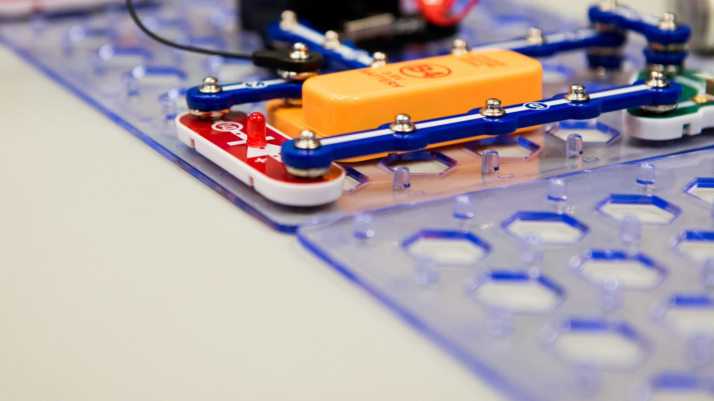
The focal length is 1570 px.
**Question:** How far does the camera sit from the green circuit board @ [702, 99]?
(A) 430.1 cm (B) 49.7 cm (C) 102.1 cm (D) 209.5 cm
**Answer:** B

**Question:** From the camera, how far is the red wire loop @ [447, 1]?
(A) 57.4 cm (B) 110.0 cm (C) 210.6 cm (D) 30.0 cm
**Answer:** A

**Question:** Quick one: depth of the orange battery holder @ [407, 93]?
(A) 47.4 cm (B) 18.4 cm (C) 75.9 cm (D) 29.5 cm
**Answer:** A

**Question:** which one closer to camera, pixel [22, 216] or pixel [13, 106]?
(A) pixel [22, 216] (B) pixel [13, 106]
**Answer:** A

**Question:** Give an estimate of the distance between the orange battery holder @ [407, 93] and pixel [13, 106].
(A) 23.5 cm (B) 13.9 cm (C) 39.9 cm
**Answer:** B

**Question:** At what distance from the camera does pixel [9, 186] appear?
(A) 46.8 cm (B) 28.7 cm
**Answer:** A

